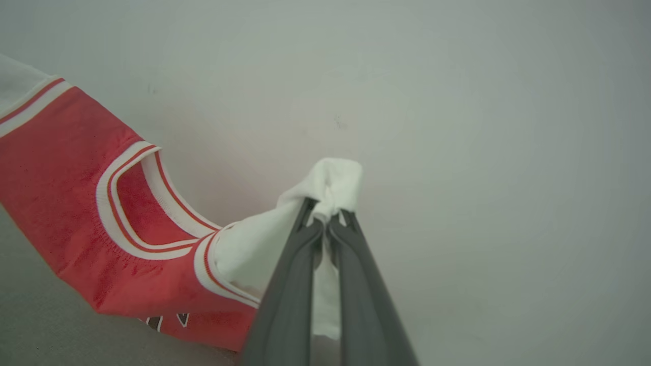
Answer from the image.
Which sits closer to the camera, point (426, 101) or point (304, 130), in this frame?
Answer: Point (426, 101)
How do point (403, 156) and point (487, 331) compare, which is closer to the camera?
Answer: Point (403, 156)
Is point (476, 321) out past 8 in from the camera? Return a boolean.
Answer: True
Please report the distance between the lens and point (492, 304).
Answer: 11.3 in
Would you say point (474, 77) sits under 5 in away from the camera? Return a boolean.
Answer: False
